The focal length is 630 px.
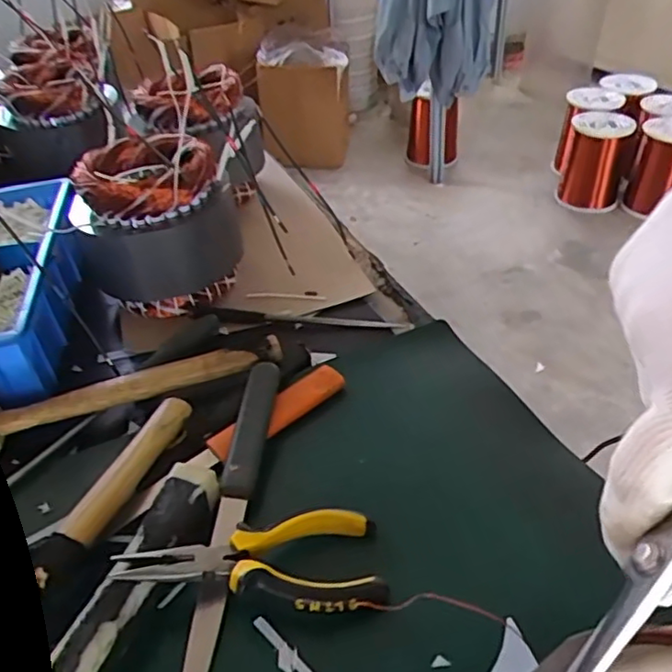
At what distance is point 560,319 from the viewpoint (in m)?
1.855

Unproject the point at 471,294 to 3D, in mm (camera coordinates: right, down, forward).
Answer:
(429, -132, 1997)

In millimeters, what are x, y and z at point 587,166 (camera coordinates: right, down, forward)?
(963, -650, 2420)

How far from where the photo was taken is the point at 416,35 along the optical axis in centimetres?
228.0

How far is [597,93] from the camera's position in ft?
8.432

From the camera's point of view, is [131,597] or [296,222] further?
[296,222]

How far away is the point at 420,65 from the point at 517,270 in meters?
0.948

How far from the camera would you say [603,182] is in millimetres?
2432

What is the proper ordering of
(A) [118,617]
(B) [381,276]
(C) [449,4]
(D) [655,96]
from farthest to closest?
(D) [655,96], (C) [449,4], (B) [381,276], (A) [118,617]

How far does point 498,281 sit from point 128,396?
1.700 m

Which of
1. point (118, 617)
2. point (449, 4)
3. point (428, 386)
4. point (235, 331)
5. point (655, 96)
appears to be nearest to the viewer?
point (118, 617)

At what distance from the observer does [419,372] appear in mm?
525

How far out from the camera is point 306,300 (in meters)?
0.629

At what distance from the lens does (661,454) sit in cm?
18.2

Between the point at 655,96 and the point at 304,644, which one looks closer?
the point at 304,644

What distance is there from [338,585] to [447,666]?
0.238 feet

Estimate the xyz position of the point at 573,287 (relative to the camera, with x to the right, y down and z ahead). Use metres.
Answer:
(0.748, -0.152, 1.990)

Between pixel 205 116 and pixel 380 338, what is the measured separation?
35.1cm

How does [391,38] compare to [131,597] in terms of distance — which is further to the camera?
[391,38]

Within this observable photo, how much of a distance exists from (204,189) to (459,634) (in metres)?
0.433

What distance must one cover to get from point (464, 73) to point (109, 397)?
7.466ft

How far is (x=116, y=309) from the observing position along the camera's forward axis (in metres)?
0.658

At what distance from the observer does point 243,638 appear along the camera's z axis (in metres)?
0.363
